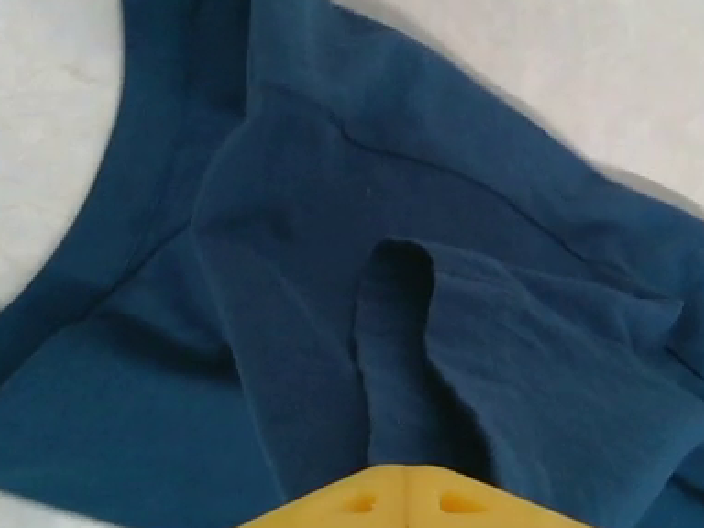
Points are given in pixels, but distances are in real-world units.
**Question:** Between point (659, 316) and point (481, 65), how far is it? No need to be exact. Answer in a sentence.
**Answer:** The direct distance between point (481, 65) and point (659, 316) works out to 134 mm.

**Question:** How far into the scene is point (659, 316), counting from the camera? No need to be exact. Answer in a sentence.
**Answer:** Seen from the camera, point (659, 316) lies at a depth of 307 mm.

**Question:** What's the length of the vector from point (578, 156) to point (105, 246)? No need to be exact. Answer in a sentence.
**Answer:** Measured point to point, point (578, 156) and point (105, 246) are 198 mm apart.

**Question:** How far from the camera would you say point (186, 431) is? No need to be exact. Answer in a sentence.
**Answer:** From the viewpoint of this photo, point (186, 431) is 275 mm away.

